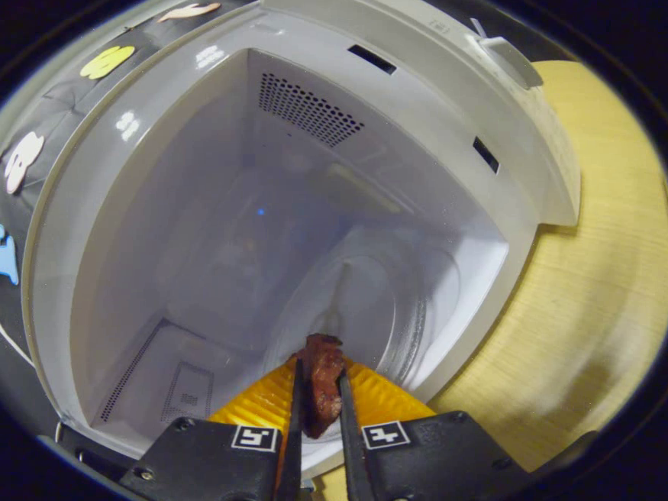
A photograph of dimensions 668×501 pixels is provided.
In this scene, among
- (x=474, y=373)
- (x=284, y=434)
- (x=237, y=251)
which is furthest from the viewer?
(x=237, y=251)

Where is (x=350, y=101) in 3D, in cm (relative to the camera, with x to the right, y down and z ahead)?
(1.0, -7.5, 9.1)

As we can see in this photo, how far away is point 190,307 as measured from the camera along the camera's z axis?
1.153 ft

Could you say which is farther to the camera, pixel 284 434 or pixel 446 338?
pixel 446 338

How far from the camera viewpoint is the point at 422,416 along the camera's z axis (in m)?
0.070

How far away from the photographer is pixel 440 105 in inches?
3.60

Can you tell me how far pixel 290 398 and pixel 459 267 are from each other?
138 mm

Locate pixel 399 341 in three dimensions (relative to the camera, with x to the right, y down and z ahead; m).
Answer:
(0.047, 0.070, 0.157)

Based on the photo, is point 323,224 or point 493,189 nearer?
point 493,189

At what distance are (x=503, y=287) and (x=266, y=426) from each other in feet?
0.501

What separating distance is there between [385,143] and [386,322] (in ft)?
0.461

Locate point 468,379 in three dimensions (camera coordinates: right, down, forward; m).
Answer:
(0.101, 0.101, 0.135)

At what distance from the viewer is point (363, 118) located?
10.1 centimetres

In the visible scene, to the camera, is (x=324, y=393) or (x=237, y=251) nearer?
(x=324, y=393)

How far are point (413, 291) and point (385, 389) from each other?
9.7 centimetres

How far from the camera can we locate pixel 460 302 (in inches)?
5.48

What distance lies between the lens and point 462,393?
0.130 m

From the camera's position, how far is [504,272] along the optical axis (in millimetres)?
127

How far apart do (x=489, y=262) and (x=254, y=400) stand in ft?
0.515

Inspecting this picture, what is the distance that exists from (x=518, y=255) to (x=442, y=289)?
2.42 inches

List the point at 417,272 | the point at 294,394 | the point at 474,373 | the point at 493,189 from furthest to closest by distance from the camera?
the point at 417,272 → the point at 474,373 → the point at 493,189 → the point at 294,394

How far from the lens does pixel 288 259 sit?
1.260 ft
